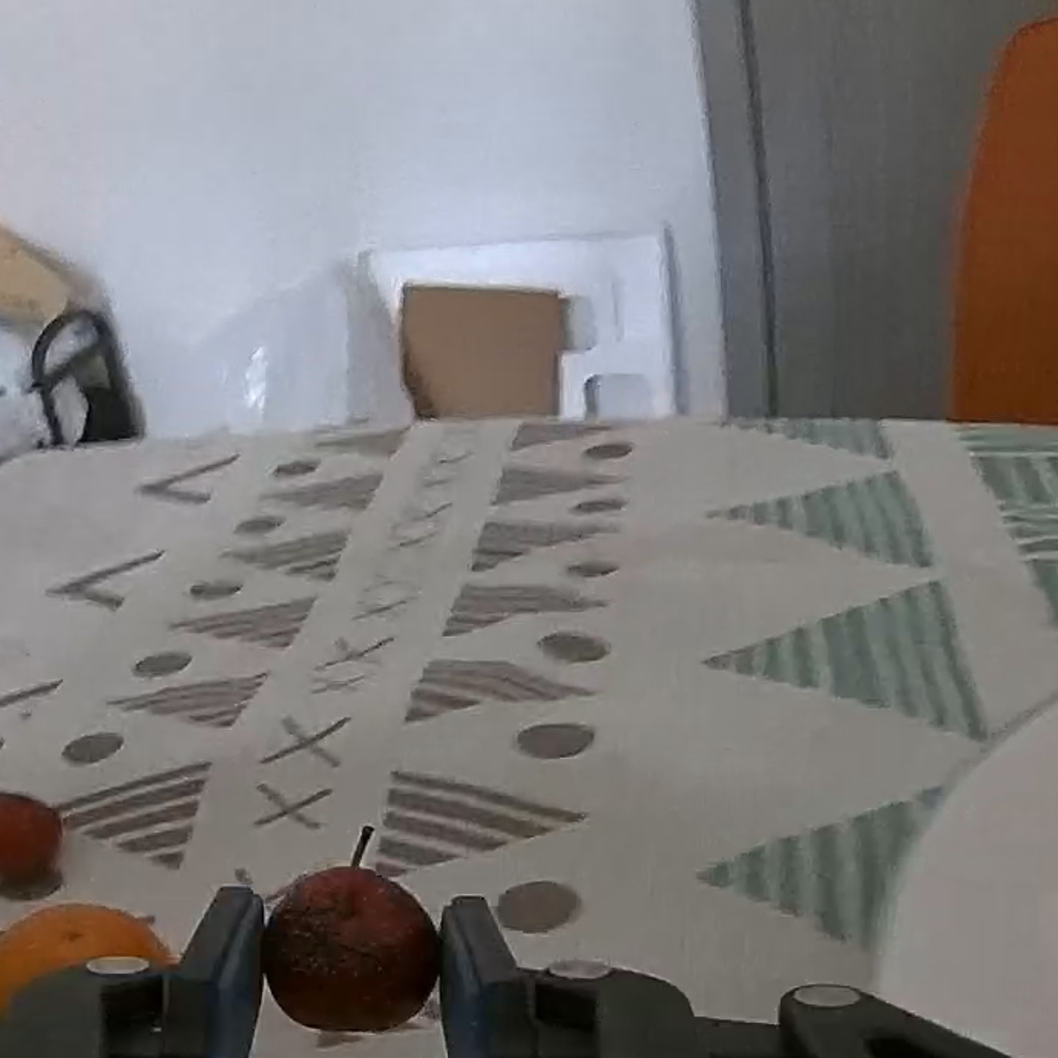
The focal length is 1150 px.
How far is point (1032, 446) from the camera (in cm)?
36.8
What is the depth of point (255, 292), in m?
1.736
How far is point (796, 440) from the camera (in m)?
0.404
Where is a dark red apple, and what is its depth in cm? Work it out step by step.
Position in the image: (347, 956)
Endpoints: (350, 868), (350, 1031)
Apparent size = 1031 - 868 = 163 px
Actual size ≈ 1.9 cm
Depth = focal length * actual size / apparent size = 1150 * 1.9 / 163 = 13.4 cm
